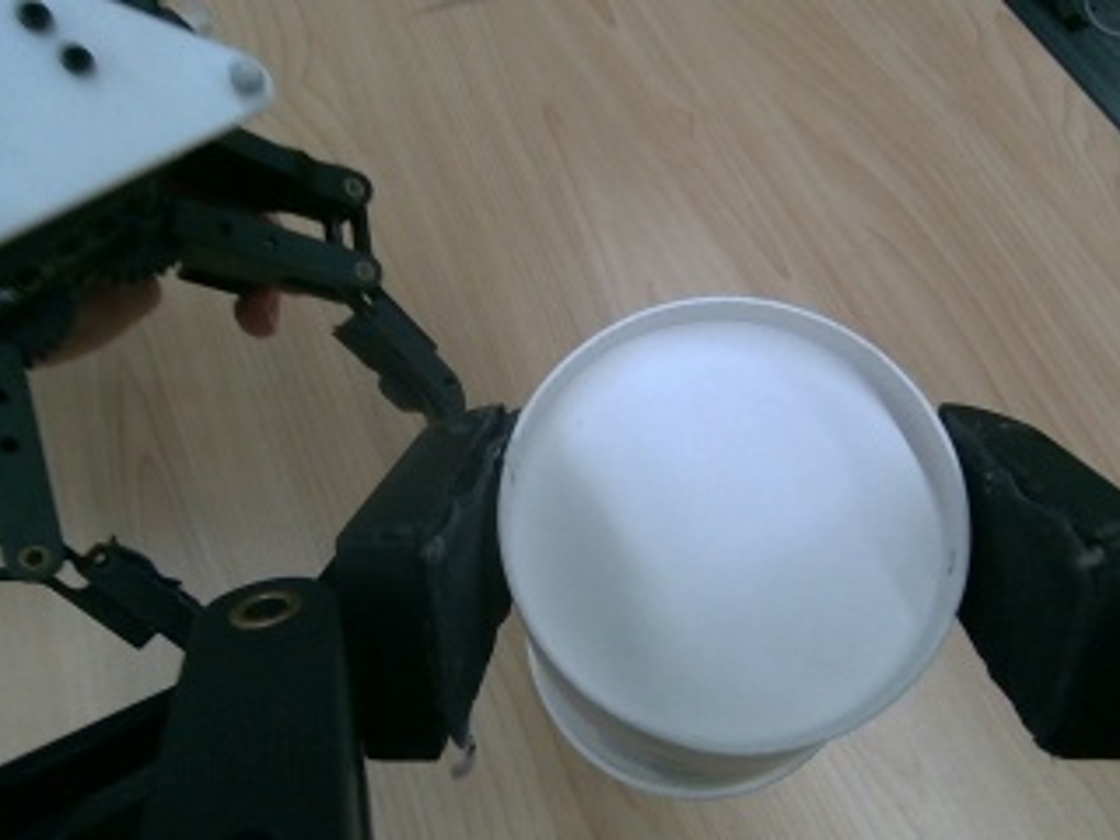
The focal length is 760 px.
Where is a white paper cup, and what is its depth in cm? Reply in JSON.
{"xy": [736, 530], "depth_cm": 8.8}
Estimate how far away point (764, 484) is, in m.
0.09
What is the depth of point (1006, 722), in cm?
27.4
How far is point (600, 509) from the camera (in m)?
0.09
